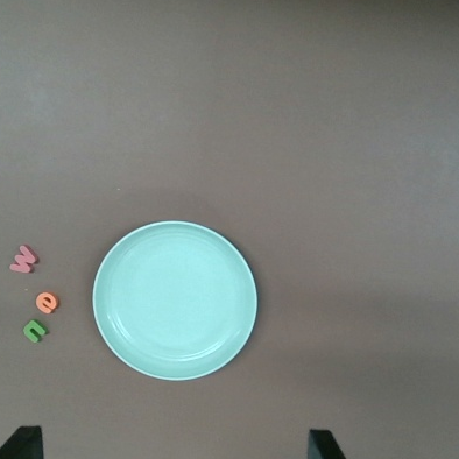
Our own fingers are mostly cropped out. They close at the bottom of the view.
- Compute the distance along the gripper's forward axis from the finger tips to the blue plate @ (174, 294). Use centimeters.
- ~40.2 centimeters
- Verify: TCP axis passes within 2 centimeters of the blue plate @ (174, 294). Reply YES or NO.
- NO
